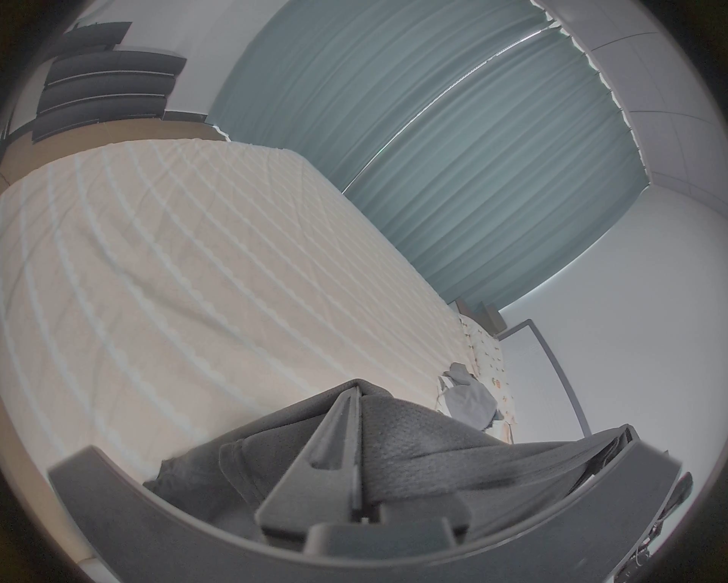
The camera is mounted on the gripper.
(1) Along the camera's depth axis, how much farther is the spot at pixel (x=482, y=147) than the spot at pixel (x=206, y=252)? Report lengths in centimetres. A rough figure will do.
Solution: 73 cm
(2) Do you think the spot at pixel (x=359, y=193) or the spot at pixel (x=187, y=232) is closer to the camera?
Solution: The spot at pixel (x=187, y=232)
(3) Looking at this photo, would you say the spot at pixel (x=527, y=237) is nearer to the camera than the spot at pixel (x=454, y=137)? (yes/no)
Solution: No
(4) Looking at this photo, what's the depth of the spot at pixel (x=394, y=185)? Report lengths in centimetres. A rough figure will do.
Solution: 132 cm
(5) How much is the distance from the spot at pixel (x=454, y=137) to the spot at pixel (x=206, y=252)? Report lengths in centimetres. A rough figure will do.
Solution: 153 cm
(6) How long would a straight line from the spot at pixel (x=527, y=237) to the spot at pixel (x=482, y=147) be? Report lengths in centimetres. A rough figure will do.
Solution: 78 cm
